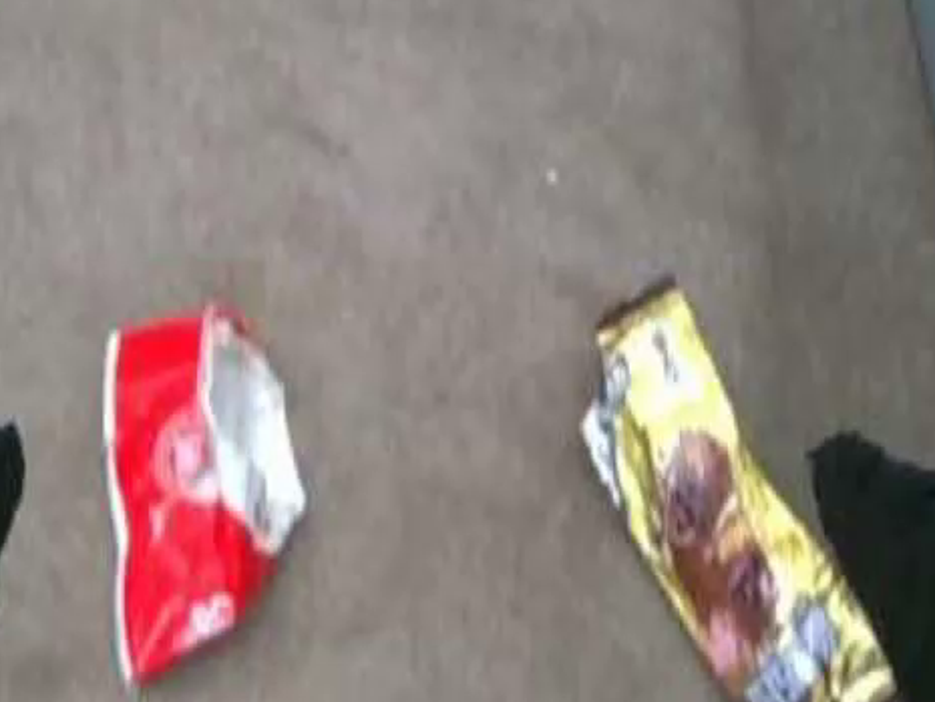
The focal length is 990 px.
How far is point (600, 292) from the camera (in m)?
0.585
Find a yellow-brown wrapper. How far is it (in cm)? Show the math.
Location: (744, 544)
Opposite edges: (652, 574), (786, 499)
Apparent size = sqrt((786 - 652)^2 + (574 - 499)^2) = 154 px
Real size ≈ 7.3 cm
Depth = focal length * real size / apparent size = 990 * 7.3 / 154 = 46.9 cm
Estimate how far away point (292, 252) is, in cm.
60.6
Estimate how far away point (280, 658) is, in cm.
47.7
